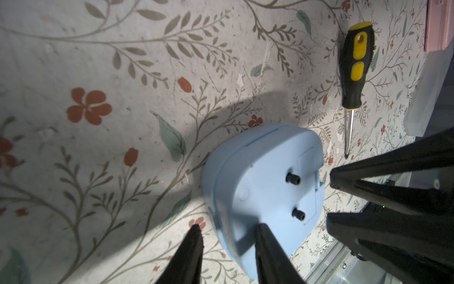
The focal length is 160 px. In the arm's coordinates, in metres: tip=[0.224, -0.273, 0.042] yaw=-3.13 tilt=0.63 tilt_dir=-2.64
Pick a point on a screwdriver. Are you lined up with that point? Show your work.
Screwdriver: at (357, 53)
Where the gripper would land if it went straight down: (226, 232)
Gap right in the image ≈ 0.156 m
Gap up in the image ≈ 0.118 m
Image right, in the arm's axes = (cos(yaw), sin(yaw)) = (cos(-3.13), sin(-3.13)) = (-1.000, -0.012)
Image up, in the arm's axes = (-sin(yaw), cos(yaw)) = (0.012, -1.000)
Move = gap right * image right + gap up * image up = 0.156 * (-1.000, -0.012) + 0.118 * (0.012, -1.000) = (-0.155, -0.120) m
New position = tip + move = (0.224, -0.273) + (-0.155, -0.120) = (0.069, -0.393) m
Length of the move = sqrt((-0.155)^2 + (-0.120)^2) = 0.196 m
Lined up (within 0.02 m)? 0.196 >= 0.02, so no
